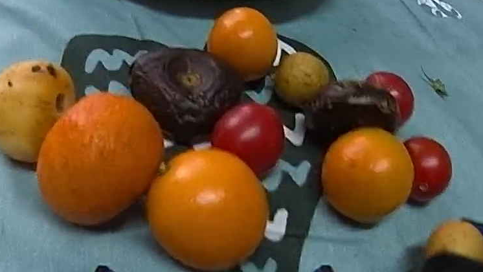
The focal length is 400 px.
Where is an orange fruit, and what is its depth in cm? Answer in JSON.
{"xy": [208, 210], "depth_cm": 11.3}
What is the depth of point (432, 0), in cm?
29.8
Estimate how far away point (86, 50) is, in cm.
18.1
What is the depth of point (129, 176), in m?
0.116
